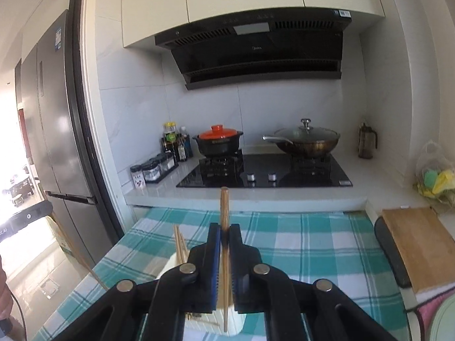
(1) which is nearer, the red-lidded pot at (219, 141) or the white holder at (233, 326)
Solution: white holder
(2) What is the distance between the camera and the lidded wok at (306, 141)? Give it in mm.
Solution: 742
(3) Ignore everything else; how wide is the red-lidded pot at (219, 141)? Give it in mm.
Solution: 204
